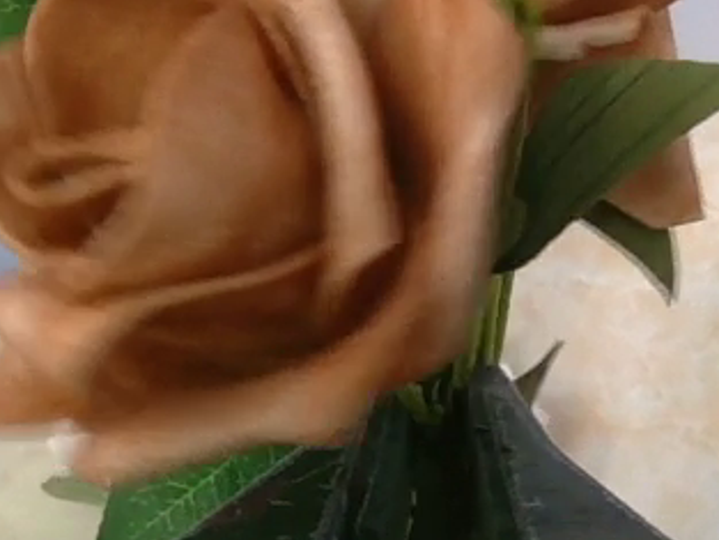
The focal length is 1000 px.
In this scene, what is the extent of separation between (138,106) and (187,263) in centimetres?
1.7

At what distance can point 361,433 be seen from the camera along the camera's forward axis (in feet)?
0.36

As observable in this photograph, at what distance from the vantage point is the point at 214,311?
0.292ft

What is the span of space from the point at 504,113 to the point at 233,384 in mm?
35

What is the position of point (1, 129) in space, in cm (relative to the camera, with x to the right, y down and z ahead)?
(-3.4, -1.3, 9.8)

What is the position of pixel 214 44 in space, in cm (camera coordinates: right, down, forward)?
(-1.3, -2.0, 8.9)

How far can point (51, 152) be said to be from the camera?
9.4cm

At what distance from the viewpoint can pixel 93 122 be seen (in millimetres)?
96

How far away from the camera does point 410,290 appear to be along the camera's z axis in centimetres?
9.0

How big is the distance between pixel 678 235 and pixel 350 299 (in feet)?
1.45

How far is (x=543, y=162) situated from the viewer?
0.12 meters

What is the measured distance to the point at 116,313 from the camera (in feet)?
0.29

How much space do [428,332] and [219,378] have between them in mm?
20

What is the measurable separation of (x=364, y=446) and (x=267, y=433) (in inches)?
0.75

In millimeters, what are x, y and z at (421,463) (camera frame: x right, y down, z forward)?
(8, 25, 130)

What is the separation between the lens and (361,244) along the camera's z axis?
8.8 centimetres

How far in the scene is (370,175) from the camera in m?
0.09

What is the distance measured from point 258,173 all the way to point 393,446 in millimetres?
39
